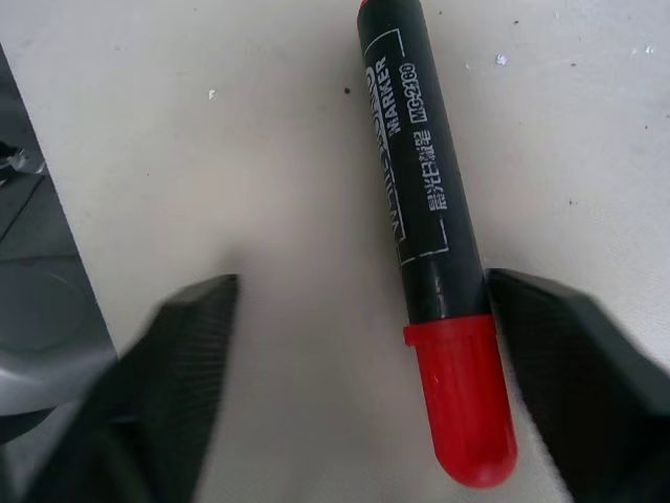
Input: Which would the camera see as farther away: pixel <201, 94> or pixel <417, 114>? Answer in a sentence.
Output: Pixel <201, 94> lies farther out.
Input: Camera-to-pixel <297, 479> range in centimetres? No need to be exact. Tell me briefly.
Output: Approximately 9 centimetres.
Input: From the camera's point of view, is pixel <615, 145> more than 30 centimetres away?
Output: No.
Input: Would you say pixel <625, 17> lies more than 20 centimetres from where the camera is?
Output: No.
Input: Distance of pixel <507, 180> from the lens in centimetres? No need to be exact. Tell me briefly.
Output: Around 11 centimetres.
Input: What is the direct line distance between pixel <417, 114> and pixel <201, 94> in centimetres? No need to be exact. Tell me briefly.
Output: Somewhere around 7 centimetres.
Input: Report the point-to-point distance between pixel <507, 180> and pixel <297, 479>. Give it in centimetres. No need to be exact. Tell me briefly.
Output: About 9 centimetres, straight-line.
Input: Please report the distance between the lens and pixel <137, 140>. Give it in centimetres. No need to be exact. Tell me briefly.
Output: 12 centimetres, roughly.
